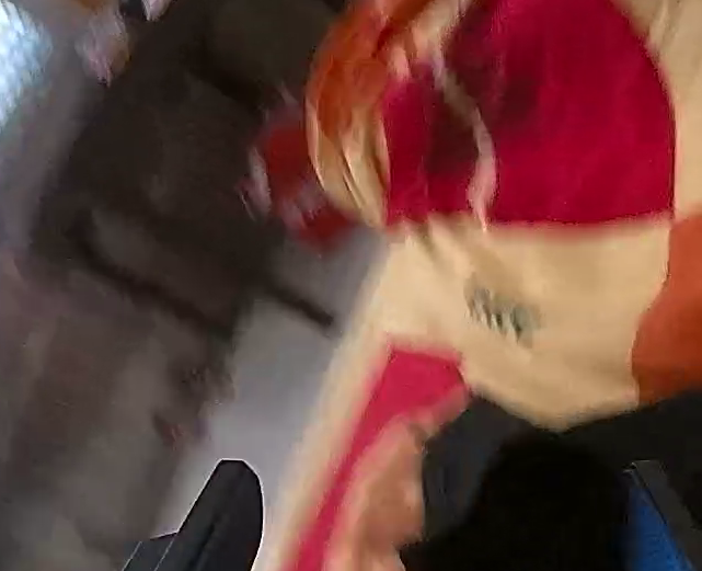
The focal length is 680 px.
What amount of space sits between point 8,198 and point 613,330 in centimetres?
219.2

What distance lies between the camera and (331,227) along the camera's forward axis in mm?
1867

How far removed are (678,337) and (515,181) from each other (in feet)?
0.517

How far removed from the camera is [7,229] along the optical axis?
2018 millimetres

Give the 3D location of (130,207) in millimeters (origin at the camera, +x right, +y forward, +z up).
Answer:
(-513, 1508, 180)

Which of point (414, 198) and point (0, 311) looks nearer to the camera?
point (414, 198)

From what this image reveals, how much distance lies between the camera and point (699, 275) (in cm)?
22.2

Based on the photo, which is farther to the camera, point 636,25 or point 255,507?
point 636,25

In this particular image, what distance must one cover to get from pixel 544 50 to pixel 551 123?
0.038 m

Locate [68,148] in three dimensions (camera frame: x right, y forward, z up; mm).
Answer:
(-646, 1422, 309)

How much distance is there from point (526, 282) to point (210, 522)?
0.761 ft

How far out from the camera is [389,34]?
588 millimetres

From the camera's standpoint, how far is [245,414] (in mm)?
1918

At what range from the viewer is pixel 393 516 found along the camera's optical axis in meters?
0.305

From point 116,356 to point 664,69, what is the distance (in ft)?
7.106

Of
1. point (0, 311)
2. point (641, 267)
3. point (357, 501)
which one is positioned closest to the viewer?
point (641, 267)

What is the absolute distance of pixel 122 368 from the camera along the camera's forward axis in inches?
86.45

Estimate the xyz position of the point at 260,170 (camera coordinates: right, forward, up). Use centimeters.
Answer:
(-23.6, 171.3, 29.4)

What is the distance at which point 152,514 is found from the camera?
2170 mm

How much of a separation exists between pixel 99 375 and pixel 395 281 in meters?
1.972

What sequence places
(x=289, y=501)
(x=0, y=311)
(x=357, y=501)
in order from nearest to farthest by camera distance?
(x=357, y=501), (x=289, y=501), (x=0, y=311)

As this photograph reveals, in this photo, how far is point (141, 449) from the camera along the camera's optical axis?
2.193 metres
